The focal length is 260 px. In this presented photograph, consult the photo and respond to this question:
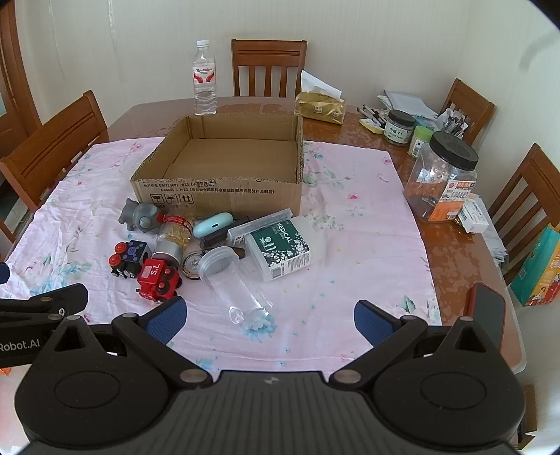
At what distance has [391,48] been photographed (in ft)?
3.334

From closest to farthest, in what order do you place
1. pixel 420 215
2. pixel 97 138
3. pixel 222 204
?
pixel 222 204 < pixel 420 215 < pixel 97 138

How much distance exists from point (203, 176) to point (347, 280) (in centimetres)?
29.4

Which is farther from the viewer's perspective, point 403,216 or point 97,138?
point 97,138

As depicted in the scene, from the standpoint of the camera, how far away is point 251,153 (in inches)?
19.37

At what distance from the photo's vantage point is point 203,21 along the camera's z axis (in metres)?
0.960

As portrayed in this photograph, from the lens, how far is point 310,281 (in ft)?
1.075

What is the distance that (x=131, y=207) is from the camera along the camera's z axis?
353 millimetres

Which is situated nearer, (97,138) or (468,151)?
(468,151)

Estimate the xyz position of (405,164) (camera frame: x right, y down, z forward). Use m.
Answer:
(0.306, -0.174, 0.523)

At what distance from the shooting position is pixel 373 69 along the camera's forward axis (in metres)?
1.134

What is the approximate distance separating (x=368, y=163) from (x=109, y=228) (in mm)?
516

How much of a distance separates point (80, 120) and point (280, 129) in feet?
2.012

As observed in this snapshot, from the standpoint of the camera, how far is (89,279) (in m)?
0.312

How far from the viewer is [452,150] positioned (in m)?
0.313

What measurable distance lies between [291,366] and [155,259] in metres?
0.211

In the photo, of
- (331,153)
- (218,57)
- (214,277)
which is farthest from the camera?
(218,57)

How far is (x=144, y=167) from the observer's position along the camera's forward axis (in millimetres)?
365

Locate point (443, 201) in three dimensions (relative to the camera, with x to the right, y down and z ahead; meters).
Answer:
(0.282, -0.064, 0.359)

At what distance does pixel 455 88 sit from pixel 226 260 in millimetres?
1574

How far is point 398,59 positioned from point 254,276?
146.3 cm

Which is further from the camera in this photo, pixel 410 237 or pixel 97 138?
pixel 97 138

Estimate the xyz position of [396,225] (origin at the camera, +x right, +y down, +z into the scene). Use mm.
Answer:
(204, -25, 396)
